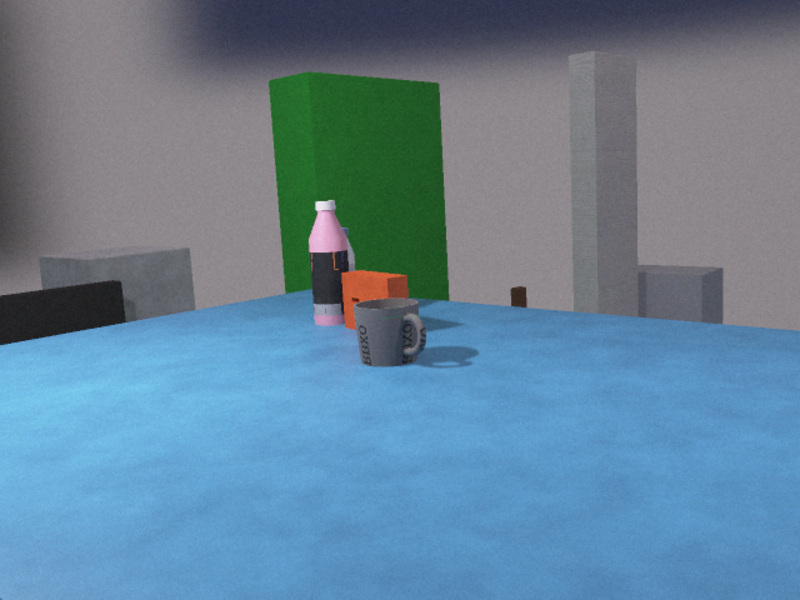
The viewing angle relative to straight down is 81 degrees.
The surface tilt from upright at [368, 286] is 0 degrees.
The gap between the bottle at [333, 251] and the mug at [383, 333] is 22.8 centimeters.
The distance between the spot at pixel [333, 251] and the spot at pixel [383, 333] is 31.0 centimeters.
